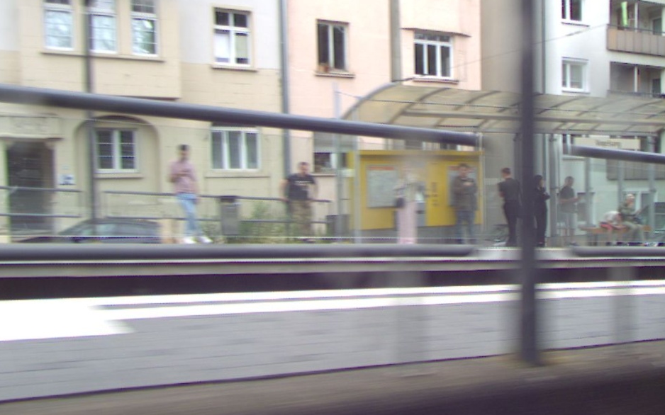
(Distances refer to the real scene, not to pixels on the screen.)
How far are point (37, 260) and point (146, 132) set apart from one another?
1269cm

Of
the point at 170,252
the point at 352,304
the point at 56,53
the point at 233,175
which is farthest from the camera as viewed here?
the point at 233,175

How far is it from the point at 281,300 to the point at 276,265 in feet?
27.3

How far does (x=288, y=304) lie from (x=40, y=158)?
20336 mm

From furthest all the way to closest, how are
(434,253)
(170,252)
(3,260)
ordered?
(434,253), (170,252), (3,260)

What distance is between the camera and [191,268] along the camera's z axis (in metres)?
11.5

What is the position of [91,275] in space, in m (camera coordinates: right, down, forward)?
(-3.65, 1.00, 10.78)

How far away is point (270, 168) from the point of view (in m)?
23.6

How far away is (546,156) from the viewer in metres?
2.90

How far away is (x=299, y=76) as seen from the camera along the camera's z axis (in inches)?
949

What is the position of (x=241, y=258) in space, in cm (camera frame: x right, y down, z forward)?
(-144, 78, 1122)

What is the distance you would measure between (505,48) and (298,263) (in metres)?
9.79

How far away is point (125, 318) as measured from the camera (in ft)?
10.5

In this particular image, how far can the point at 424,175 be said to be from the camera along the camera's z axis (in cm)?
1493

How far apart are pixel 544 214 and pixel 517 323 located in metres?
0.46

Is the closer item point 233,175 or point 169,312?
point 169,312

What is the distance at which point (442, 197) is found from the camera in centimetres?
1511

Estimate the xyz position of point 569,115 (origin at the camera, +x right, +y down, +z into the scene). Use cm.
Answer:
(562, -210, 1637)

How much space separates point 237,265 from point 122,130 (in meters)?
11.9

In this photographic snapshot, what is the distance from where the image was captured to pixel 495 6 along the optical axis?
2759 mm

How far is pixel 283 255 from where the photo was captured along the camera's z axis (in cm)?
1156

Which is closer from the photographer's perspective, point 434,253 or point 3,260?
point 3,260

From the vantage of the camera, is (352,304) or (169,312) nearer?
(169,312)
